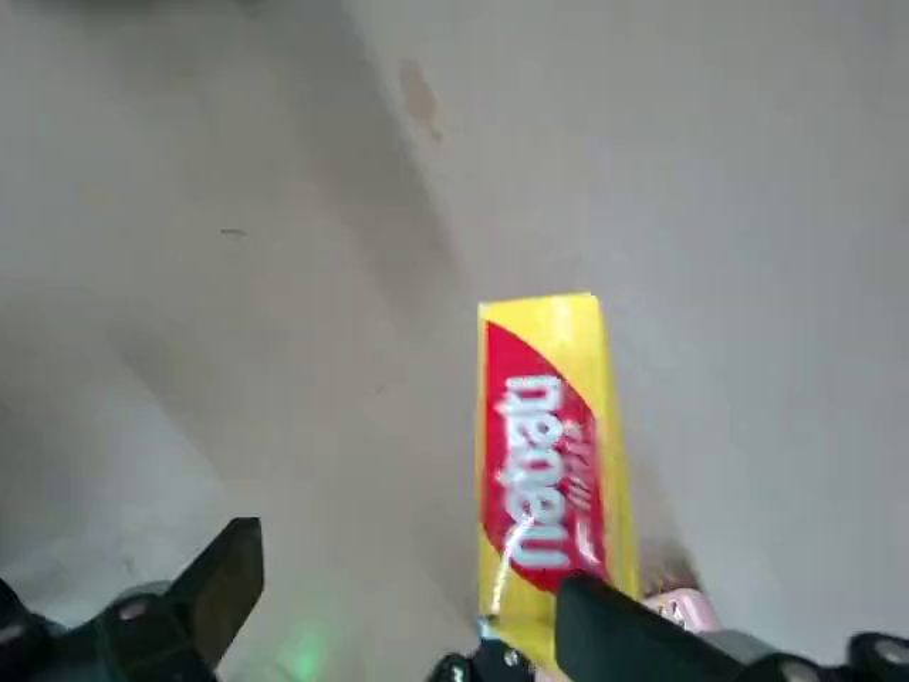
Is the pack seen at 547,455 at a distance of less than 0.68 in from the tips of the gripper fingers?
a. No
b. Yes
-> a
